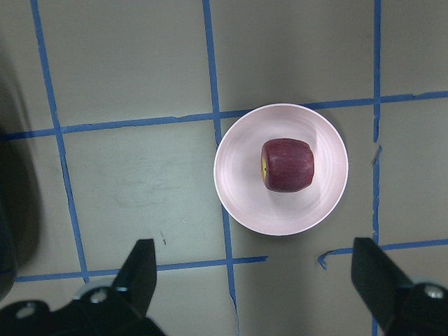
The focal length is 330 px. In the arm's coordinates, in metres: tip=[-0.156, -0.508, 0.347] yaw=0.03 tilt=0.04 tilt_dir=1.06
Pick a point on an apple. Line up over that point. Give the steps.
Apple: at (287, 157)
Where the gripper would land: (238, 153)
Gap right in the picture ~ 0.062 m
Gap up in the picture ~ 0.002 m
Picture right, in the arm's axes = (cos(yaw), sin(yaw)) = (cos(0.03), sin(0.03)) = (1.000, 0.030)
Picture up, in the arm's axes = (-sin(yaw), cos(yaw)) = (-0.030, 1.000)
Move = gap right * picture right + gap up * picture up = 0.062 * (1.000, 0.030) + 0.002 * (-0.030, 1.000) = (0.062, 0.004) m
New position = tip + move = (-0.156, -0.508) + (0.062, 0.004) = (-0.094, -0.504) m
Length of the move = sqrt(0.062**2 + 0.004**2) = 0.062 m
Lined up before moving (within 0.02 m)? 0.062 >= 0.02, so no
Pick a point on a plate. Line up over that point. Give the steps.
Plate: at (267, 211)
Where the gripper would land: (238, 153)
Gap right in the picture ~ 0.044 m
Gap up in the picture ~ -0.093 m
Picture right, in the arm's axes = (cos(yaw), sin(yaw)) = (cos(0.03), sin(0.03)) = (1.000, 0.030)
Picture up, in the arm's axes = (-sin(yaw), cos(yaw)) = (-0.030, 1.000)
Move = gap right * picture right + gap up * picture up = 0.044 * (1.000, 0.030) + (-0.093) * (-0.030, 1.000) = (0.047, -0.092) m
New position = tip + move = (-0.156, -0.508) + (0.047, -0.092) = (-0.109, -0.600) m
Length of the move = sqrt(0.047**2 + (-0.092)**2) = 0.103 m
Lined up before moving (within 0.02 m)? 0.103 >= 0.02, so no
